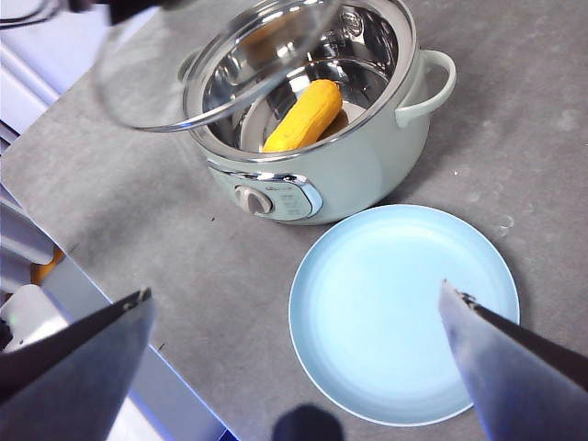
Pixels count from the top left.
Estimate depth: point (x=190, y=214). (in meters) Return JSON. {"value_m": 0.531}
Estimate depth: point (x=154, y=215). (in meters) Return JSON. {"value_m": 0.550}
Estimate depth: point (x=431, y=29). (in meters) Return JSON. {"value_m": 0.556}
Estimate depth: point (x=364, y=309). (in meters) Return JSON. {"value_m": 0.395}
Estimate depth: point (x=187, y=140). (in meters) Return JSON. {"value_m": 0.604}
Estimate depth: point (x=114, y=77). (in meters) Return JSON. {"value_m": 0.750}
